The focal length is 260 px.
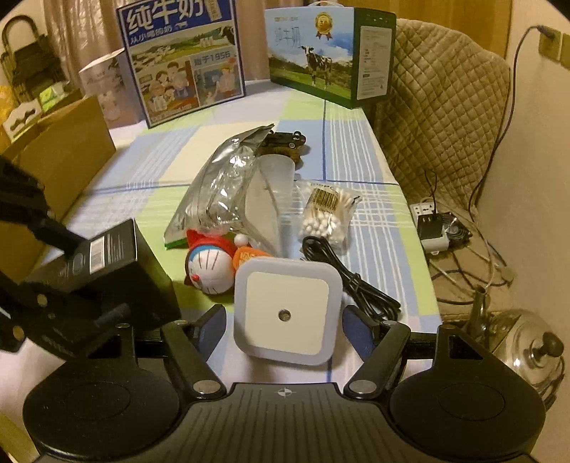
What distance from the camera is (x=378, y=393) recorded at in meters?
0.053

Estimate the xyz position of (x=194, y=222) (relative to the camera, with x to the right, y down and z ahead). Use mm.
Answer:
(-82, -22, 233)

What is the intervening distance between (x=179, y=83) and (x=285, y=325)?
515 millimetres

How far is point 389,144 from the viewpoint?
0.631 m

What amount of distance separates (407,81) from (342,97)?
0.759 ft

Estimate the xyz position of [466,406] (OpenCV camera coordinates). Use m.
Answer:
(0.040, 0.035, 0.041)

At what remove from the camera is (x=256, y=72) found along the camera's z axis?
60.5cm

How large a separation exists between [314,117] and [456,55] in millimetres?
458

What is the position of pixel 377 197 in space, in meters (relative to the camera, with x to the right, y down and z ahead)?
(0.104, -0.055, 0.284)

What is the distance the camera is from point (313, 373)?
0.551ft

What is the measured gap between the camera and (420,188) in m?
0.720

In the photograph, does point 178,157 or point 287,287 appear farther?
point 178,157

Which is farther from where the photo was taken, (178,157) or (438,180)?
(438,180)

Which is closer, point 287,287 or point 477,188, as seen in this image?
point 287,287

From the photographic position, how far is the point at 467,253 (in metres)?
0.603

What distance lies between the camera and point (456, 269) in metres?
0.575

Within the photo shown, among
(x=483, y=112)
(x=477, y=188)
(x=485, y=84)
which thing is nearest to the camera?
(x=485, y=84)

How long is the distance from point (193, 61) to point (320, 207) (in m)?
0.429

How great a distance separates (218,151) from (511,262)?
778 mm

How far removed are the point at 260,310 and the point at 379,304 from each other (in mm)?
91

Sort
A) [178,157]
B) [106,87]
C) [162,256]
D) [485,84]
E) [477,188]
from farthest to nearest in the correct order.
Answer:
[477,188] → [485,84] → [106,87] → [178,157] → [162,256]

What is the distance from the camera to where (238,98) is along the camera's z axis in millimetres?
517

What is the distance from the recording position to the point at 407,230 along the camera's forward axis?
0.249 m
